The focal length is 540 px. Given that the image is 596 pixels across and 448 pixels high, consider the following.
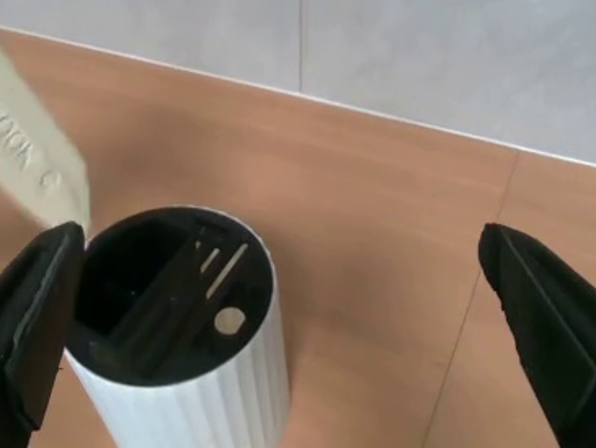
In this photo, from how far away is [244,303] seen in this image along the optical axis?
34.7 cm

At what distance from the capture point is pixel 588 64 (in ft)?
2.00

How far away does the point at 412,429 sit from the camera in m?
0.46

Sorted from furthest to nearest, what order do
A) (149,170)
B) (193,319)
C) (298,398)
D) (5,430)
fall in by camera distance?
(149,170) > (298,398) > (193,319) > (5,430)

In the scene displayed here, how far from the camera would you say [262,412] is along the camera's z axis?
1.282 ft

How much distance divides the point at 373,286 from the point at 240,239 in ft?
0.74

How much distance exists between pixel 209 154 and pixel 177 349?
428mm

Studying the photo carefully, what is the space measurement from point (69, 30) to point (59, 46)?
55 mm

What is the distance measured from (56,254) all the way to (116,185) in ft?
1.98

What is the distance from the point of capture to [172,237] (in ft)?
1.23

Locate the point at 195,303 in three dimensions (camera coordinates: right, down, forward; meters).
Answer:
(-0.067, 0.051, 0.340)

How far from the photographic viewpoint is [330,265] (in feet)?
1.91

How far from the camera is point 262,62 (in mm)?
778

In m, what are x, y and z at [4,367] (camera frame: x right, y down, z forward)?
(-0.048, 0.023, 0.082)

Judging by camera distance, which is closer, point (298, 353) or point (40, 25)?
point (298, 353)

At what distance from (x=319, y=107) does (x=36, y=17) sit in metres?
0.52

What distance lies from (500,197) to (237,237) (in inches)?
15.06

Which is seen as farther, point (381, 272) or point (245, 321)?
point (381, 272)

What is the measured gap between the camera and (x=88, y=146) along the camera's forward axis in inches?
28.86

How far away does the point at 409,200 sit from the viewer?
644mm

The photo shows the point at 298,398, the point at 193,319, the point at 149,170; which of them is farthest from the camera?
the point at 149,170

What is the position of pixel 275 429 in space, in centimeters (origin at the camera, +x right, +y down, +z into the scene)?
(-1.9, 16.8, 43.1)

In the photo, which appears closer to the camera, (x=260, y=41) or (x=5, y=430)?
(x=5, y=430)
